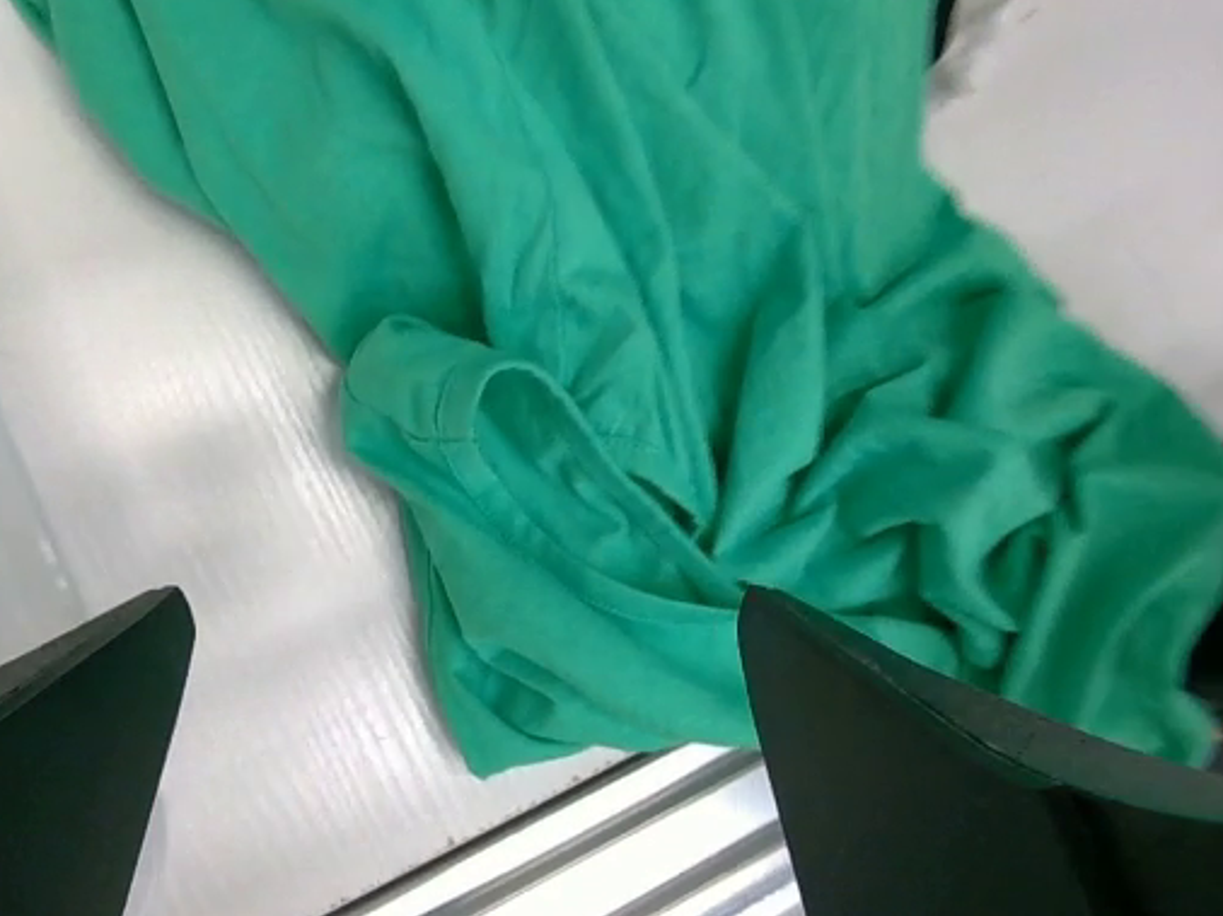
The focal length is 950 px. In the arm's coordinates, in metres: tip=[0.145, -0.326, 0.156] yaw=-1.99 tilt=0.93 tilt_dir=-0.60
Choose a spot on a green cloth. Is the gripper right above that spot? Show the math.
Green cloth: at (576, 170)
Where the gripper would land: (359, 565)
Error right in the image ~ 0.051 m
Error up in the image ~ 0.105 m
Image right, in the arm's axes = (cos(yaw), sin(yaw)) = (cos(-1.99), sin(-1.99)) = (-0.407, -0.913)
Image up, in the arm's axes = (-sin(yaw), cos(yaw)) = (0.913, -0.407)
Move = error right * image right + error up * image up = 0.051 * (-0.407, -0.913) + 0.105 * (0.913, -0.407) = (0.075, -0.089) m
Target = tip + move = (0.145, -0.326) + (0.075, -0.089) = (0.220, -0.415) m
Length of the move = sqrt(0.075**2 + (-0.089)**2) = 0.116 m
Lined up (within 0.02 m)? 0.116 >= 0.02, so no
